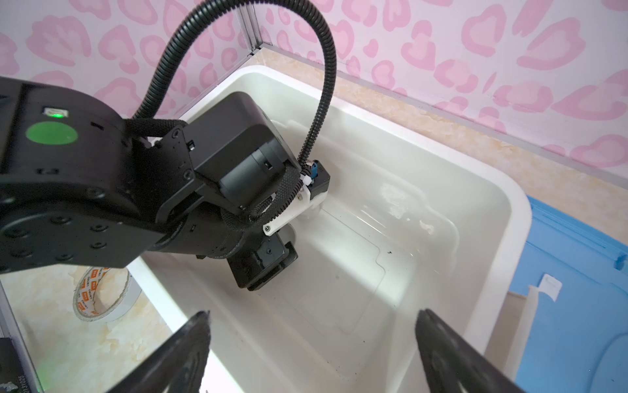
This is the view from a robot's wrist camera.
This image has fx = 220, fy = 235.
Left or right: which way must the jaws travel to line up with the tape roll? Tell me briefly. Answer: Going by the photo, left.
Left or right: which way must the jaws travel to line up with the white tub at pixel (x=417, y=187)? Tell me briefly. Answer: Going by the photo, right.
From the tips of the fingers, how far forward along the approach axis is the white tub? Report lengths in m. A rough figure will do. Tell me briefly. Answer: 0.15 m.
